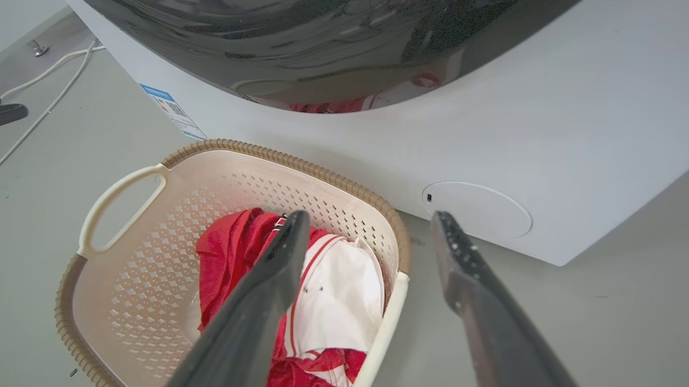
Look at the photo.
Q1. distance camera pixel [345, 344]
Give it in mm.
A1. 296

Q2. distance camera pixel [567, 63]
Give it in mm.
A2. 172

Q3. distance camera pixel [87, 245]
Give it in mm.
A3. 329

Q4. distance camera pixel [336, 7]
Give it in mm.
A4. 174

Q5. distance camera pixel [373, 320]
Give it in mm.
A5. 305

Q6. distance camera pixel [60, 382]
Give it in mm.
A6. 401

